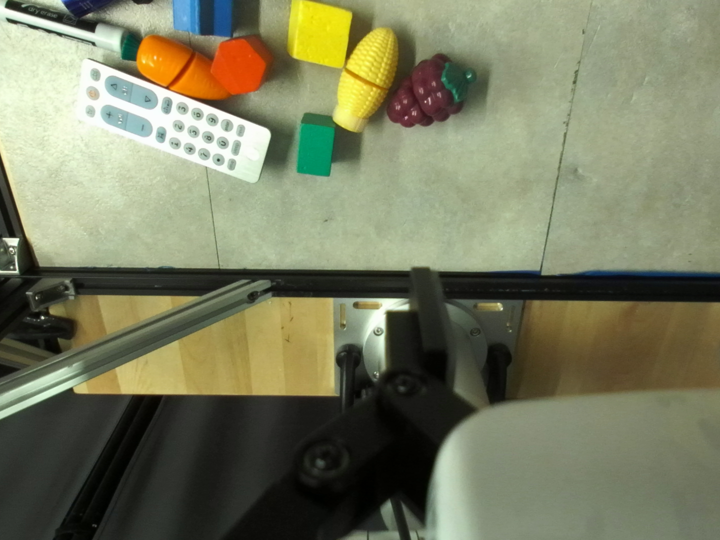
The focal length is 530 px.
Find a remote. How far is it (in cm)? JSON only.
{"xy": [126, 105], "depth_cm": 41.7}
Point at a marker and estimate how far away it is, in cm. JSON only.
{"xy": [69, 25], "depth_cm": 39.4}
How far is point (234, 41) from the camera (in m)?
0.377
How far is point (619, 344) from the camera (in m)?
0.555
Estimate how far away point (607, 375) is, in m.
0.576
